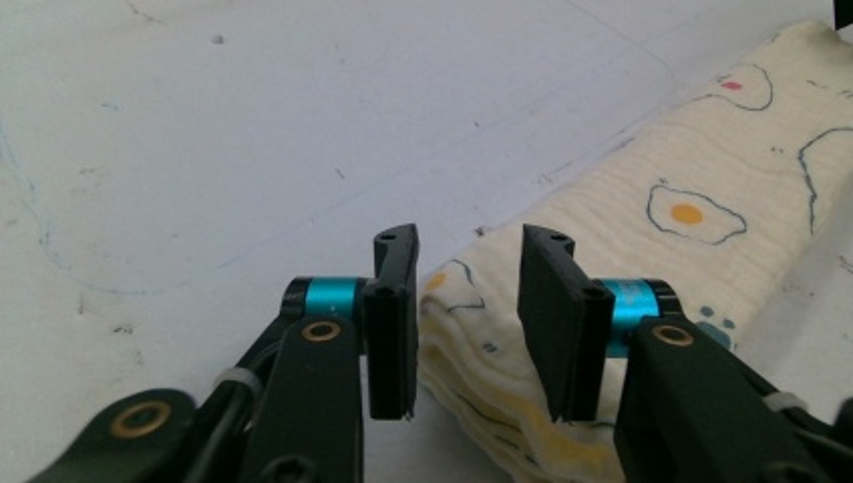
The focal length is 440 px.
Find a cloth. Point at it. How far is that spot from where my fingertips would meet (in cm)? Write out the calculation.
Where the fingertips would meet: pixel (464, 270), depth ~ 11.4 cm
Cloth: pixel (697, 212), depth ~ 14.3 cm
Forward = object depth - fingertip depth = 14.3 - 11.4 = 2.9 cm
Right of the fingertips ~ 7.9 cm
Down from the fingertips ~ -1.7 cm
Total distance = sqrt(forward**2 + right**2 + down**2) = sqrt(2.9**2 + 7.9**2 + (-1.7)**2) = 8.6 cm
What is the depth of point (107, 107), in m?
0.172
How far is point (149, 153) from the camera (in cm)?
16.1
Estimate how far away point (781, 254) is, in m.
0.134
